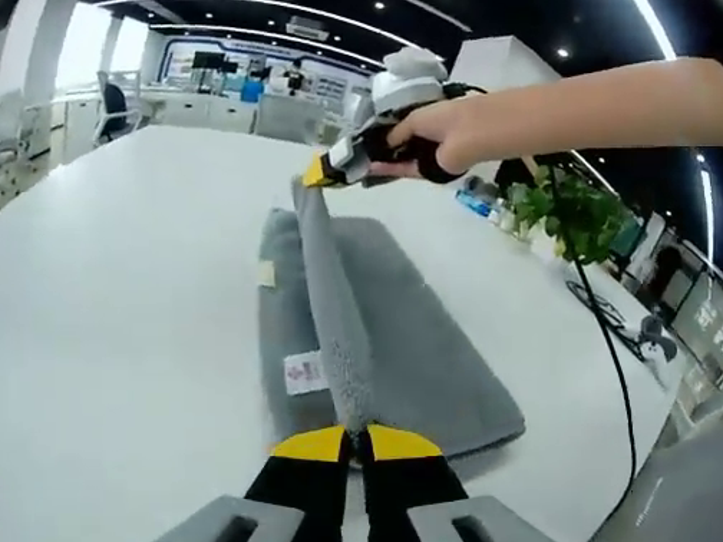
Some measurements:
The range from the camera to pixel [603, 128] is 13.8 centimeters.
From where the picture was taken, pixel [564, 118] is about 15.3 centimeters away.
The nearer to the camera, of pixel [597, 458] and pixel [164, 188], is pixel [597, 458].
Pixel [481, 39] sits 296.6 centimeters from the camera.
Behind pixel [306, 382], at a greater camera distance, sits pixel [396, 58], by 4.8 centimeters.
